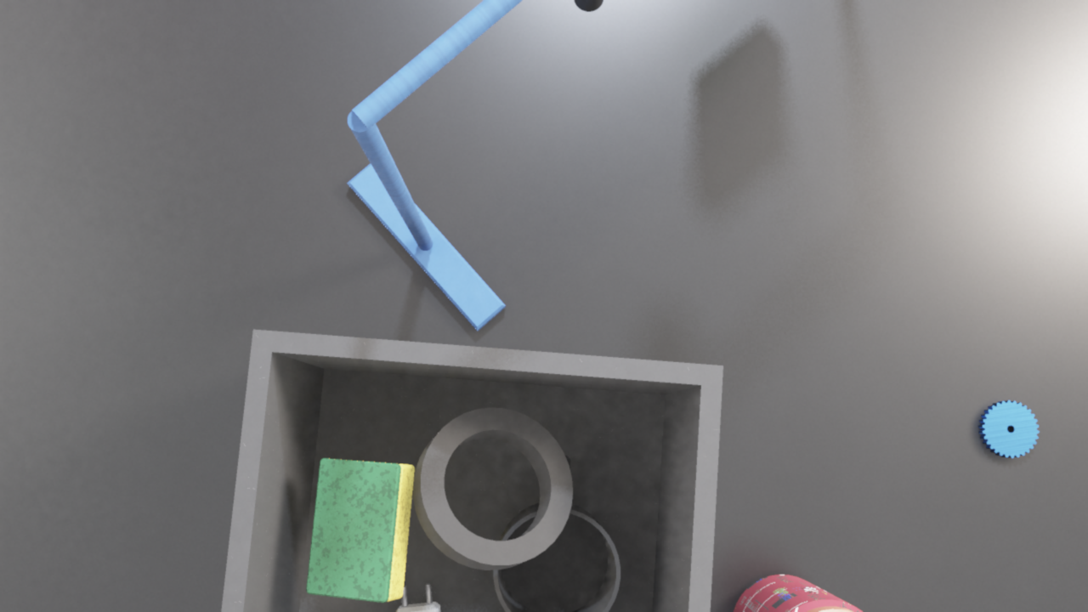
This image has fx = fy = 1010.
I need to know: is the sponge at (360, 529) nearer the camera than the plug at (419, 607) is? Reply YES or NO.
YES
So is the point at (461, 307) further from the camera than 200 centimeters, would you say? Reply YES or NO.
NO
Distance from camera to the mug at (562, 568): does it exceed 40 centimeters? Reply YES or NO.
YES
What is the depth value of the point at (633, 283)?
82.0 centimeters
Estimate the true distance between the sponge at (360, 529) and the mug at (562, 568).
18.9 centimeters
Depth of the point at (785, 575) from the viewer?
78.1 centimeters
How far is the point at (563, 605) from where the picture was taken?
78.0 centimeters
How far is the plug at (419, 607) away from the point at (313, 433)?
15.6 centimeters
